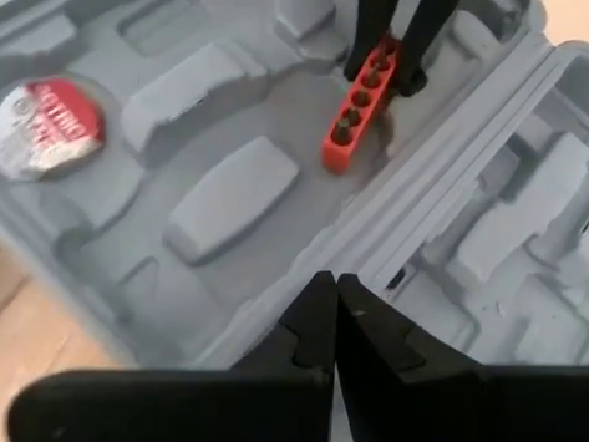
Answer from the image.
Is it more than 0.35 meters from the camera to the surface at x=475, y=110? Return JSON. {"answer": false}
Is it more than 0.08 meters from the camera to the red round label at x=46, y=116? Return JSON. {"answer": true}
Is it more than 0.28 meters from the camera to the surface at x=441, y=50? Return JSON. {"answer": false}
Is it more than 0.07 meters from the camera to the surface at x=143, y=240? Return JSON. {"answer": true}
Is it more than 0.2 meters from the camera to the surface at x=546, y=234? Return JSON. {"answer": false}
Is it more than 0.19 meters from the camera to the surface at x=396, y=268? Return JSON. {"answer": false}
